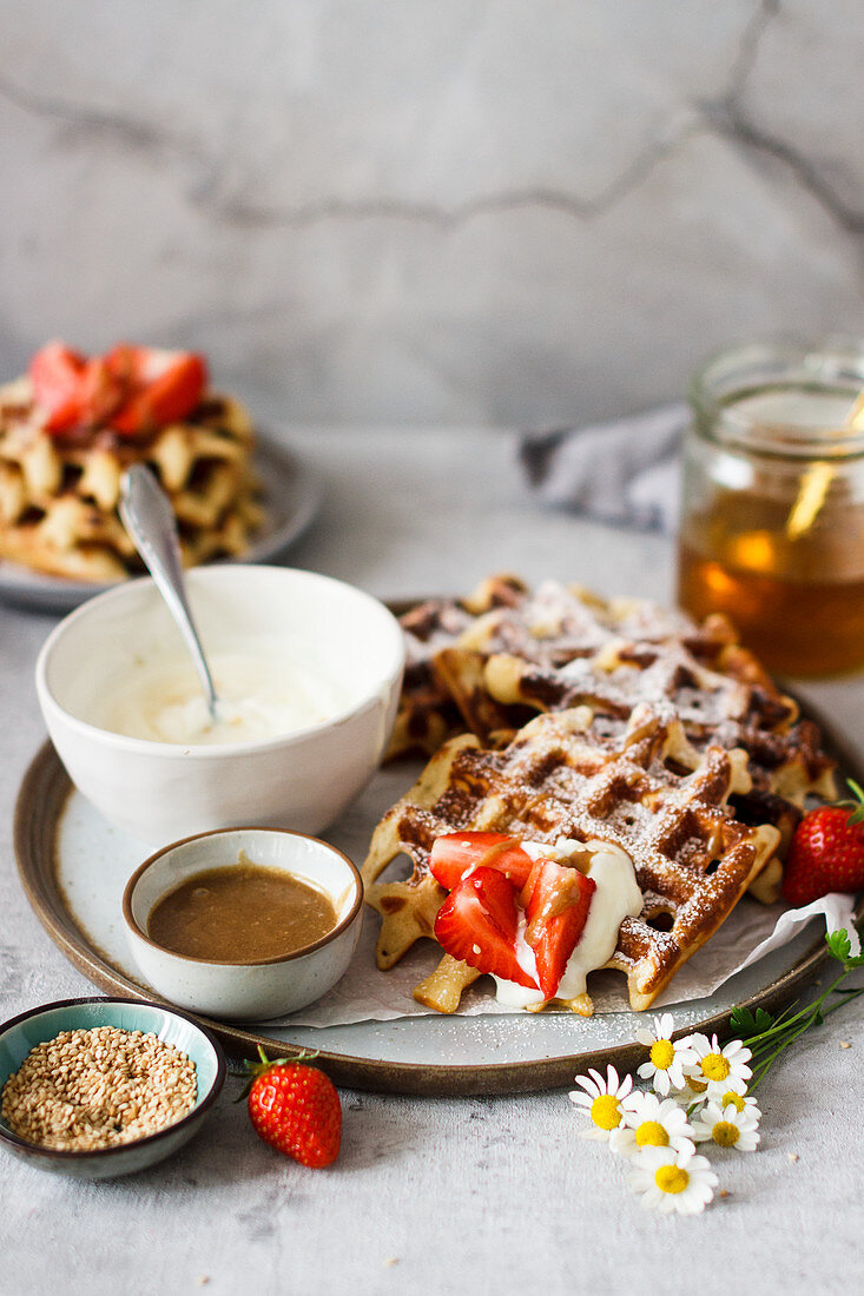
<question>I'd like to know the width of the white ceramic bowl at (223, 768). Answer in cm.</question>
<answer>12 centimeters</answer>
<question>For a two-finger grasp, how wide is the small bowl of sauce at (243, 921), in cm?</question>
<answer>7 centimeters</answer>
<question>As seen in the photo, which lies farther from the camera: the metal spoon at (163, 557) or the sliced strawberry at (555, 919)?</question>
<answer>the metal spoon</answer>
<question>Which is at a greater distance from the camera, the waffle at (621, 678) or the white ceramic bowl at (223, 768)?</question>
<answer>the waffle</answer>
